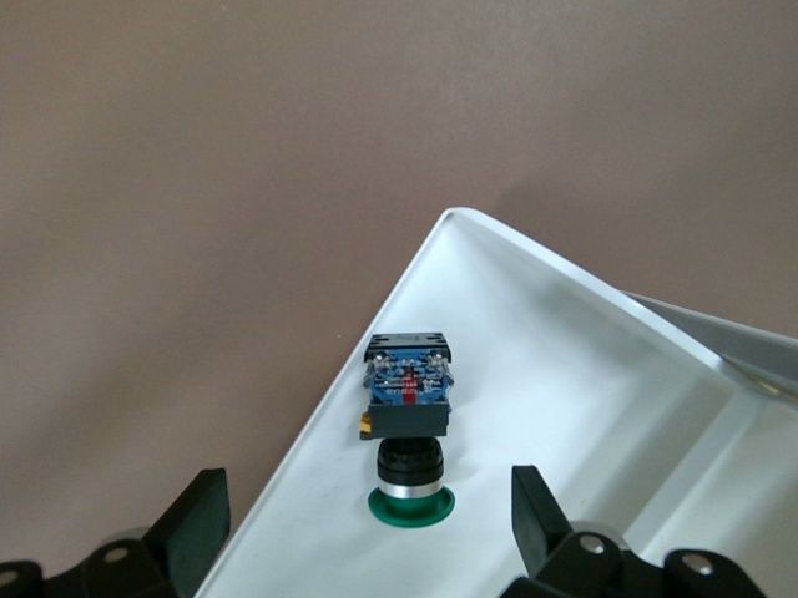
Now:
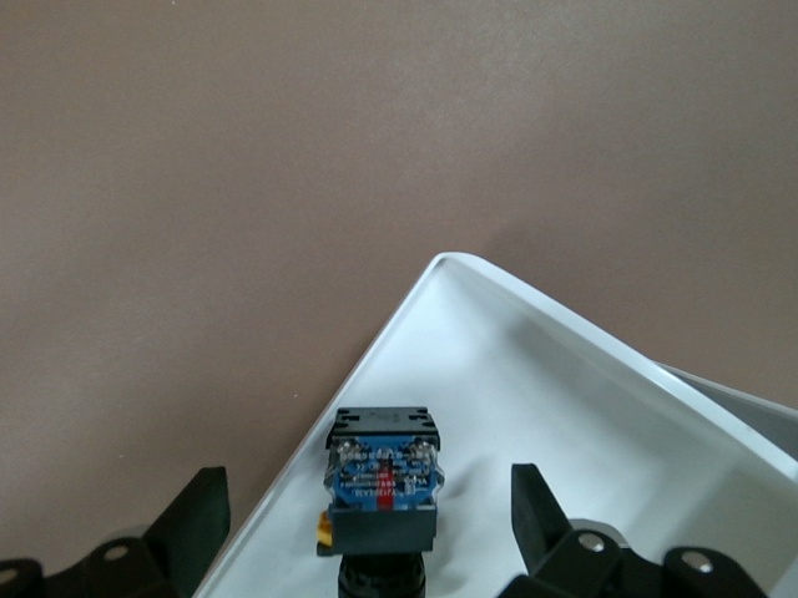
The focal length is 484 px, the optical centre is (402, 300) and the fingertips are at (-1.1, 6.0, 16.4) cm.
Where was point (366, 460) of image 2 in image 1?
[394, 368]
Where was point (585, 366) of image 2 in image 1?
[573, 298]
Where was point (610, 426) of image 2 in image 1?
[595, 346]
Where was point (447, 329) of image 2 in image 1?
[458, 271]
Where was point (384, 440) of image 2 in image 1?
[407, 352]
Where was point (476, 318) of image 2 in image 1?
[482, 261]
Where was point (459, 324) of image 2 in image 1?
[468, 266]
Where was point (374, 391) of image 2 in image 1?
[401, 323]
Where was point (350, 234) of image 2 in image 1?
[379, 198]
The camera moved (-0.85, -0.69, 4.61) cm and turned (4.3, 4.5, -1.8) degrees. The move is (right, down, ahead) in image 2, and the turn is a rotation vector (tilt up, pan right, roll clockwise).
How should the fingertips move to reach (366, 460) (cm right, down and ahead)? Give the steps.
In image 1: (394, 368)
Lens distortion: small
Without the rotation = (394, 368) rotated by (-4.3, -4.5, 1.8) degrees = (353, 405)
Shift in y = 405 - 460 = -55 px
Pixels from centre = 405 - 300 = 105 px
Depth = (focal length * move down - pixels from centre * move ahead) / shift = (484 * (-0.69) - 105 * 4.61) / (-55) = (-333.96 - 484.05) / (-55) = -818.01 / (-55) = 14.9 cm
Right of the camera = (x - centre x) * depth / focal length = (366 - 402) * 14.9 / 484 = -1.1 cm
Down from the camera = (y - centre y) * depth / focal length = (460 - 300) * 14.9 / 484 = 4.9 cm
From the fingertips = (right, down, depth) - fingertips = (-1.1, 4.9, 14.9) - (-1.1, 6.0, 16.4) = (0.0, -1.1, -1.5) cm
Between the fingers? maybe
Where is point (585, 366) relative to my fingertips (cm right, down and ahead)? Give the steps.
In image 1: (573, 298)
Lens distortion: small
Without the rotation = (573, 298) rotated by (-4.3, -4.5, 1.8) degrees = (531, 339)
Shift in x = 531 - 585 = -54 px
Pixels from centre = 531 - 402 = 129 px
Depth = (focal length * move right - pixels from centre * move ahead) / shift = (484 * (-0.85) - 129 * 4.61) / (-54) = (-411.4 - 594.69) / (-54) = -1006.09 / (-54) = 18.6 cm
Right of the camera = (x - centre x) * depth / focal length = (585 - 402) * 18.6 / 484 = 7.0 cm
Down from the camera = (y - centre y) * depth / focal length = (366 - 300) * 18.6 / 484 = 2.5 cm
From the fingertips = (right, down, depth) - fingertips = (7.0, 2.5, 18.6) - (-1.1, 6.0, 16.4) = (8.1, -3.5, 2.2) cm
Between the fingers? no
